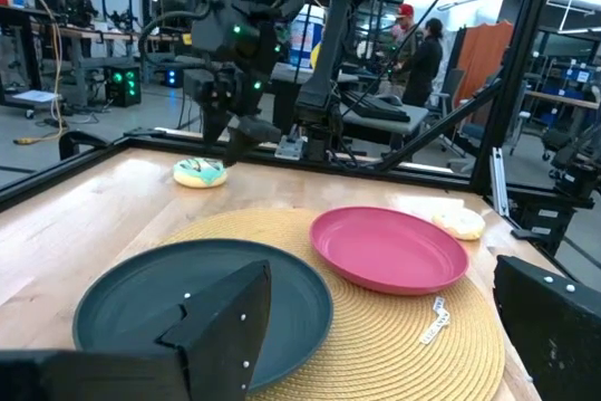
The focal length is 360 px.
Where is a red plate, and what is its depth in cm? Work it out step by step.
Location: (386, 249)
Edges: (311, 232), (465, 270)
Size in pixels = √((465 - 311)² + (270 - 232)²) = 159 px
True size ≈ 19.4 cm
Distance = focal length × true size / size in pixels = 360 × 19.4 / 159 = 43.9 cm
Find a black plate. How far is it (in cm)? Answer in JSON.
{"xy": [148, 283], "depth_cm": 32.5}
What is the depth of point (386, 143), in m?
1.066
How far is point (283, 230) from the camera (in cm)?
49.1
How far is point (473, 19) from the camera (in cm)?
378.8
